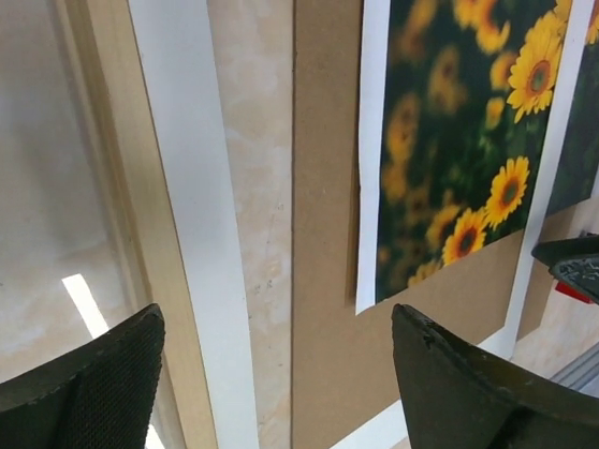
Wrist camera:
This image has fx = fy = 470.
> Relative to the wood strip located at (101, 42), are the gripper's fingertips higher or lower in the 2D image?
The gripper's fingertips are lower in the 2D image.
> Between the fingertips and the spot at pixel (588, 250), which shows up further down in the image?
The fingertips are further down in the image.
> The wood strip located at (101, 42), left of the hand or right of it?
Left!
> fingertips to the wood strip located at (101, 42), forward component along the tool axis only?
Close to 0.063 metres.
